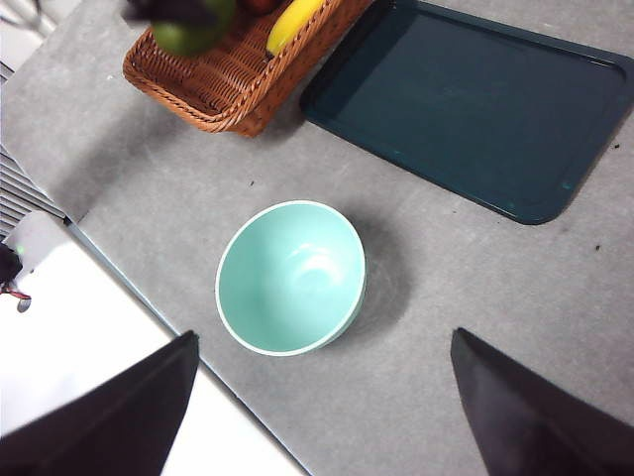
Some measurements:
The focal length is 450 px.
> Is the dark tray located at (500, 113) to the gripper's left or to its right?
Right, judging by the image.
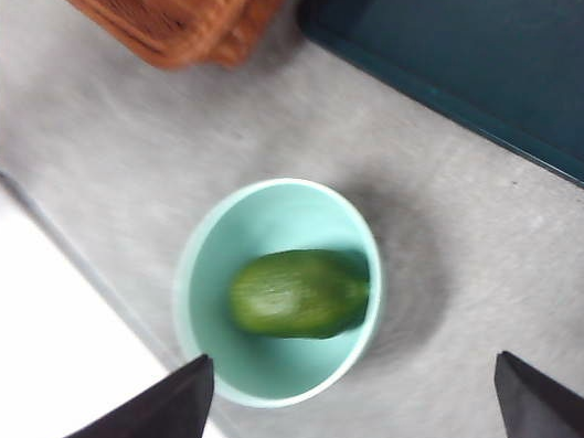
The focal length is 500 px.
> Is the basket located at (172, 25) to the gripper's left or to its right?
Left, judging by the image.
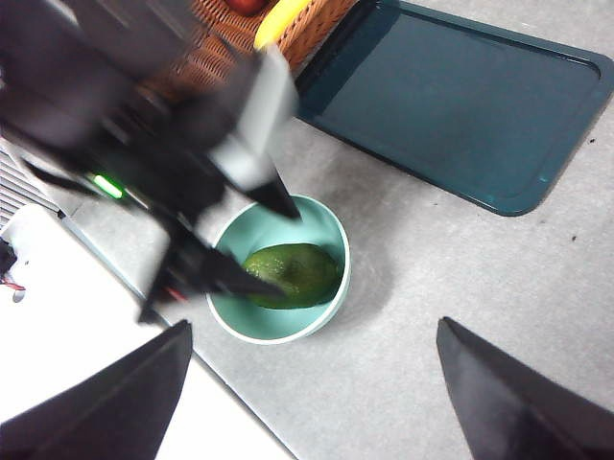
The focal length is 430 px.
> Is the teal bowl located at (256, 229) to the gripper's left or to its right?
Left, judging by the image.
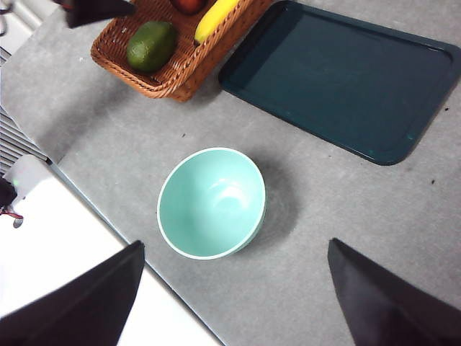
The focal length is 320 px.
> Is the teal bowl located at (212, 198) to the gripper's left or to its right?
Left, judging by the image.
